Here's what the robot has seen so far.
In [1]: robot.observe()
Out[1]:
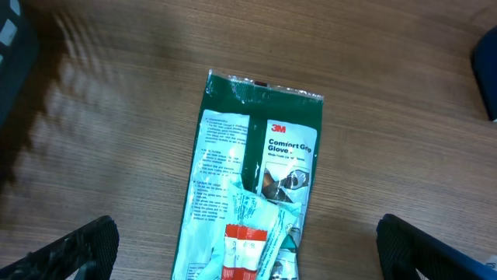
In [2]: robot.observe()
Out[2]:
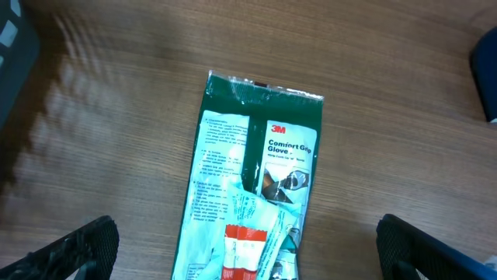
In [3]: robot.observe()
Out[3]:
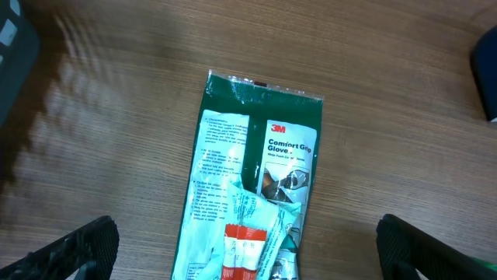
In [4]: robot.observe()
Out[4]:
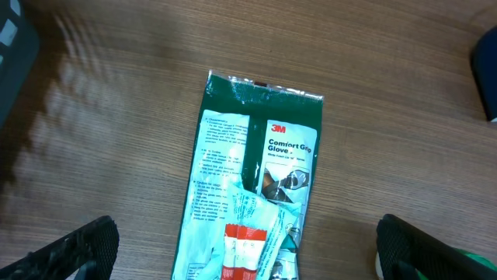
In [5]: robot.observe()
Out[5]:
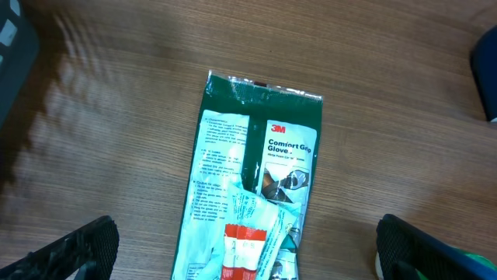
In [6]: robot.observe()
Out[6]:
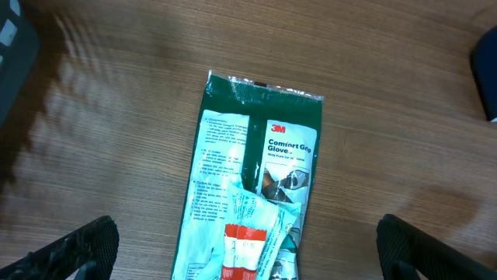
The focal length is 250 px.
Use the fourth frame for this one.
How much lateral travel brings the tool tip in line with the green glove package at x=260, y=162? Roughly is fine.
I need to move sideways to line up with the green glove package at x=260, y=162, and the move is 0.01 meters right.

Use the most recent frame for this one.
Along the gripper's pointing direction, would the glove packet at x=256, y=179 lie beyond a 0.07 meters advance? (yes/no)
yes

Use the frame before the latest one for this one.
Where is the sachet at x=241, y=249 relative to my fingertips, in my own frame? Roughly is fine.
The TCP reaches the sachet at x=241, y=249 after a tool-frame translation of 0.01 meters left, 0.09 meters down and 0.07 meters forward.

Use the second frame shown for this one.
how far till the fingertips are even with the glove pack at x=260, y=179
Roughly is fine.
Counting only the direction the gripper points, the glove pack at x=260, y=179 is ahead of the jaw tips by 0.15 meters.

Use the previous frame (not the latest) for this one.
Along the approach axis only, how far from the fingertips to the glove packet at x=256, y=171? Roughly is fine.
The gripper's remaining advance to be level with the glove packet at x=256, y=171 is 0.15 meters.

